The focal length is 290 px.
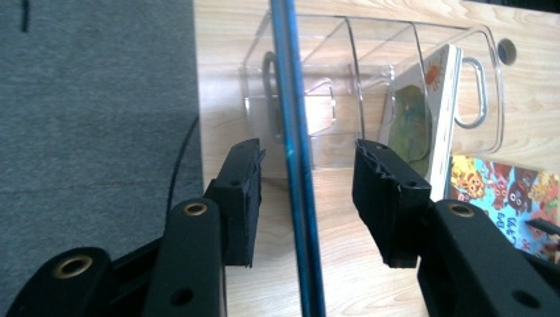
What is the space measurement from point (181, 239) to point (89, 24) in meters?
1.10

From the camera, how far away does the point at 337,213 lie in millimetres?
400

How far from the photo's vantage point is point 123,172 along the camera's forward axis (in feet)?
2.95

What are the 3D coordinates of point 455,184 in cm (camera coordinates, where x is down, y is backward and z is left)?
(4.0, -44.2, -27.1)

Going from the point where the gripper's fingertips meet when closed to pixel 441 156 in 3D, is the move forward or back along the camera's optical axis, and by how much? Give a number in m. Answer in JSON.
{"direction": "forward", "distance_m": 0.179}

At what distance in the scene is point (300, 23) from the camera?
0.870ft

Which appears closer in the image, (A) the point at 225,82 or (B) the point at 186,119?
(A) the point at 225,82

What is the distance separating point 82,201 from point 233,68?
0.77 meters

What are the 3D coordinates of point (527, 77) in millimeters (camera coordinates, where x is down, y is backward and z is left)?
(-153, -536, -467)

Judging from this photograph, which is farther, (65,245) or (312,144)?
(65,245)

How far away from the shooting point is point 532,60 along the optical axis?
543 mm

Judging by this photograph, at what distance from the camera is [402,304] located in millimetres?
427

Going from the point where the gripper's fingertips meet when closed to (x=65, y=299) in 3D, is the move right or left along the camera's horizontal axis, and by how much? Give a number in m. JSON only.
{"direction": "left", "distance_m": 0.046}

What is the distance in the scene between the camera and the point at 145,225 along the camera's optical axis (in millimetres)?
911

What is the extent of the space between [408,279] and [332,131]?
0.836ft

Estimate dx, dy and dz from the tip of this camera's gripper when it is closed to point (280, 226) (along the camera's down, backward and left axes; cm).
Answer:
(8.6, -26.2, 0.9)

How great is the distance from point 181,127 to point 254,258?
0.70 metres

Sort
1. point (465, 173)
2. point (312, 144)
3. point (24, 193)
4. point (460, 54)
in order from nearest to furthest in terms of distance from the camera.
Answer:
1. point (460, 54)
2. point (312, 144)
3. point (465, 173)
4. point (24, 193)

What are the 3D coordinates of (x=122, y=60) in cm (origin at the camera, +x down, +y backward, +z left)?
(-31.5, -91.1, 50.5)

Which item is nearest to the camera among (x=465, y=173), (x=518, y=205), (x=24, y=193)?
(x=465, y=173)

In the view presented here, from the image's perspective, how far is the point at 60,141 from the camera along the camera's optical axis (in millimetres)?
852

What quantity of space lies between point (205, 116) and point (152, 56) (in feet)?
2.40

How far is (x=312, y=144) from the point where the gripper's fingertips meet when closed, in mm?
283

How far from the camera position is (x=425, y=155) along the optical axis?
30.1 cm

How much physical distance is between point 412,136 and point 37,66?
3.424 ft

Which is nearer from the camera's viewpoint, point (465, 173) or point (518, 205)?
point (465, 173)

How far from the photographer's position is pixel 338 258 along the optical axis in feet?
1.30
